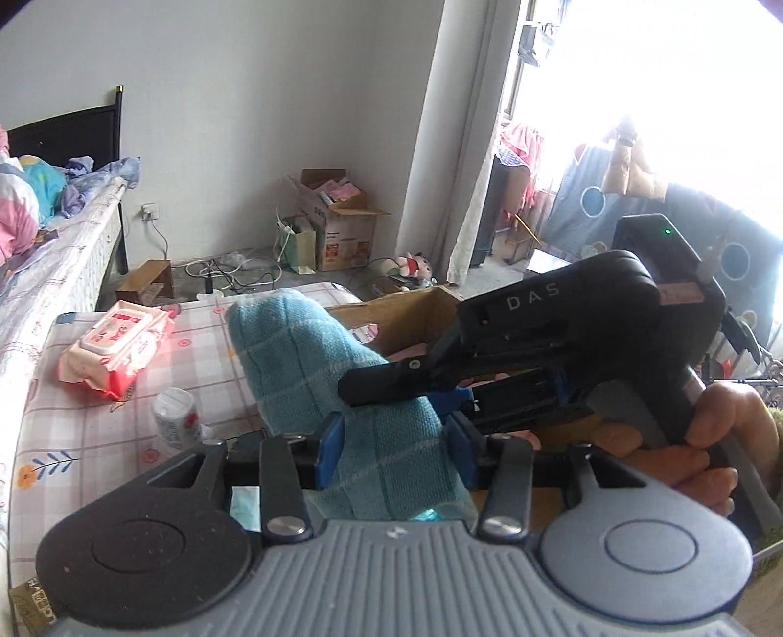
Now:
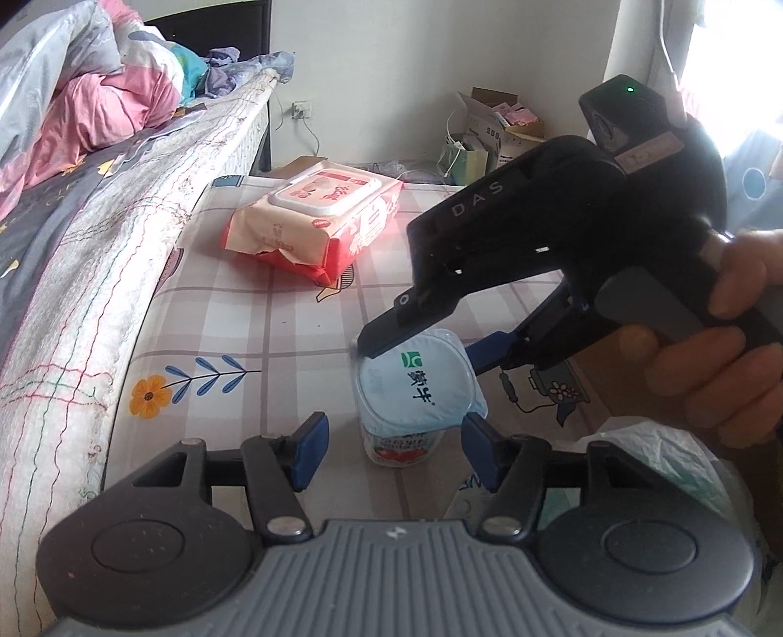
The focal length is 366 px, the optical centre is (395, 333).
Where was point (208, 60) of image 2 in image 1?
[67, 171]
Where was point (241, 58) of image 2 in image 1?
[94, 167]
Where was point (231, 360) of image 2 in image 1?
[65, 453]
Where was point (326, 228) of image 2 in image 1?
[107, 364]
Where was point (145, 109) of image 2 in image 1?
[12, 238]
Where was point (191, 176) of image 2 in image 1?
[40, 318]
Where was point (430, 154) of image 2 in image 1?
[266, 240]
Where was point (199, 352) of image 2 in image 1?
[49, 449]
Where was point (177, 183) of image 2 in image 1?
[30, 327]
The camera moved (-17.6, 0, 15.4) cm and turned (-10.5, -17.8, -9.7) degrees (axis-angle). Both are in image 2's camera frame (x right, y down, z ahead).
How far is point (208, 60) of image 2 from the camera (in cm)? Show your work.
Match in image 1: (67, 171)
Lens distortion: too large to triangulate
Depth ≈ 101.6 cm
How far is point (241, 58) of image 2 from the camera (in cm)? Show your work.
Match in image 1: (94, 167)
Lens distortion: too large to triangulate
Depth ≈ 114.2 cm
